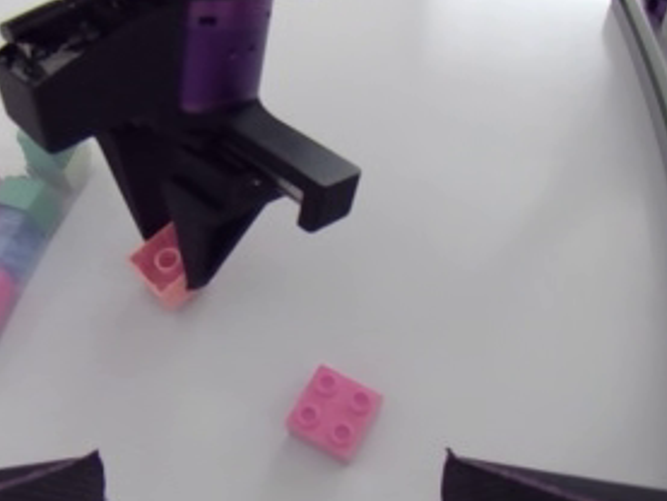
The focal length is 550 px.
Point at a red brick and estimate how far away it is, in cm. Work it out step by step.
Pixel: (162, 266)
Opposite edges: (150, 237), (170, 307)
Size in the image = sqrt((170 - 150)^2 + (307 - 237)^2) = 73 px
Physical size ≈ 3.8 cm
Distance from the camera = focal length * physical size / size in the image = 550 * 3.8 / 73 = 28.6 cm
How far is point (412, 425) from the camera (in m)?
0.241
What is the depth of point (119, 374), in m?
0.270
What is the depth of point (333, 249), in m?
0.283
